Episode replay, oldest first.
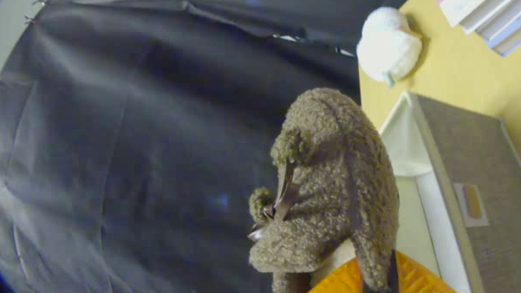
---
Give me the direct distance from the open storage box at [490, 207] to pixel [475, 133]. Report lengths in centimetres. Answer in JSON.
{"answer_cm": 9.5}
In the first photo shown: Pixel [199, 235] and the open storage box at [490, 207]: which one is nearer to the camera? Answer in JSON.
{"answer": "open storage box at [490, 207]"}
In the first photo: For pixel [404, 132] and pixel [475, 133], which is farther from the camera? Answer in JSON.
{"answer": "pixel [404, 132]"}
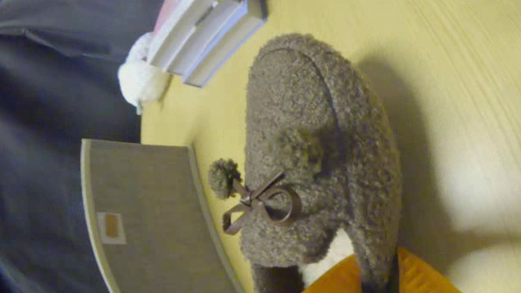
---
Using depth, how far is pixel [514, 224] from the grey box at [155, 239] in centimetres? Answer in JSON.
{"answer_cm": 35.3}
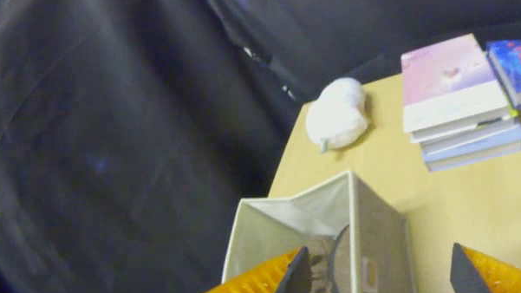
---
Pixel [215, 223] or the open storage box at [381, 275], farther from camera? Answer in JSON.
{"answer": "pixel [215, 223]"}
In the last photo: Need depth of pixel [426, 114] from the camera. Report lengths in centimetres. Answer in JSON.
{"answer_cm": 35.3}
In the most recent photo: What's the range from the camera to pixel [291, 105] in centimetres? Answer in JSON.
{"answer_cm": 97.7}
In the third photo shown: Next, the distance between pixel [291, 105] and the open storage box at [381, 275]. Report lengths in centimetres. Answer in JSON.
{"answer_cm": 79.8}
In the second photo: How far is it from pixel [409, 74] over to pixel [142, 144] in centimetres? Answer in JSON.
{"answer_cm": 34.9}
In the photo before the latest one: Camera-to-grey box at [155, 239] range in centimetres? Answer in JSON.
{"answer_cm": 31.5}
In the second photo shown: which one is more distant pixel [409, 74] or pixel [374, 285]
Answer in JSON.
{"answer": "pixel [409, 74]"}
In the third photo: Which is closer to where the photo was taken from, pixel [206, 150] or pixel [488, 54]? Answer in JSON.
{"answer": "pixel [488, 54]"}
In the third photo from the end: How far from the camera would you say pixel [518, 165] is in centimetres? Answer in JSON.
{"answer_cm": 21.1}
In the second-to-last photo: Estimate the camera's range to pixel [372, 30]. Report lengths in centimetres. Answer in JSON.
{"answer_cm": 20.6}
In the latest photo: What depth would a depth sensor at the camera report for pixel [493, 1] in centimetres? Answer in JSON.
{"answer_cm": 42.0}
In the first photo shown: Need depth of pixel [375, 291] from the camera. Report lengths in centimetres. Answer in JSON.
{"answer_cm": 9.4}
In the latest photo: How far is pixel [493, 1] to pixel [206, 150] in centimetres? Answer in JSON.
{"answer_cm": 83.8}
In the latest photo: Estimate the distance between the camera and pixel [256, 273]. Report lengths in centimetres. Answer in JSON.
{"answer_cm": 11.9}
